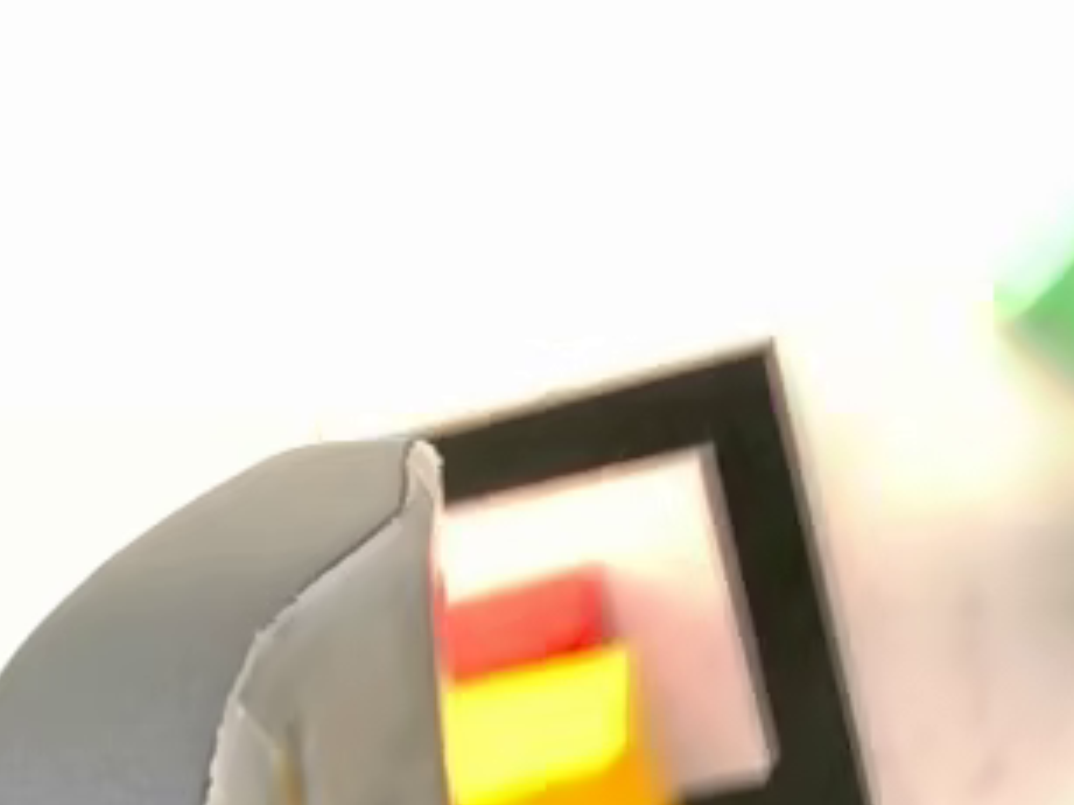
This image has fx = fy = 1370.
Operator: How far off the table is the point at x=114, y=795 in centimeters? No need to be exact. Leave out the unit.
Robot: 19
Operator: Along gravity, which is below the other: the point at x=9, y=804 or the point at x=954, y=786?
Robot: point at x=954, y=786
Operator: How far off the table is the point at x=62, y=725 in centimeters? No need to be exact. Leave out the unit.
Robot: 19
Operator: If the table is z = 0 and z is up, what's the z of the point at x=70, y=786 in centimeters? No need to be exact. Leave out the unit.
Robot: 19
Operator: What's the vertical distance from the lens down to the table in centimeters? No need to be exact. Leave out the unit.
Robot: 26
